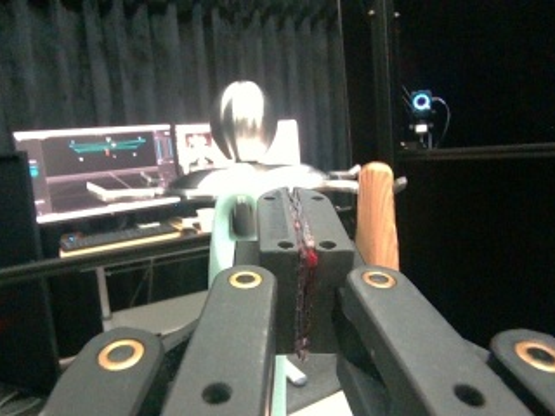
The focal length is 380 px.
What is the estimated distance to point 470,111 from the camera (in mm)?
1320

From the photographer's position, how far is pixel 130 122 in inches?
73.84

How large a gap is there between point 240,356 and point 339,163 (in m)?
2.599

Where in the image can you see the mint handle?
(228, 236)

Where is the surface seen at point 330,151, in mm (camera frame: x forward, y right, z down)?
(2556, 350, -379)

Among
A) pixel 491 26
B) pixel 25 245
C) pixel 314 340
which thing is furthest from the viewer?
pixel 25 245

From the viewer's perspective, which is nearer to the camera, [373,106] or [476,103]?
[476,103]

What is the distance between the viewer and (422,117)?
1447 mm

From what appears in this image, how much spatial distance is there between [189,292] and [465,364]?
195.3cm

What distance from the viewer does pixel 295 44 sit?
234.9cm

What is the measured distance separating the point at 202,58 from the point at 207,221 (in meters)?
1.128

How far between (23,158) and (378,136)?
1329 millimetres

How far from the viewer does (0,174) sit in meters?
1.320

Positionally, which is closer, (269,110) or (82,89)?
(269,110)

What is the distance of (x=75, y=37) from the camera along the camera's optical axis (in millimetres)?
1733

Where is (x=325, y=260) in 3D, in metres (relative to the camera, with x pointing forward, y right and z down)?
(0.082, 0.010, 0.011)

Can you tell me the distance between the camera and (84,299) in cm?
178.3

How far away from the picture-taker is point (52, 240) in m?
1.417
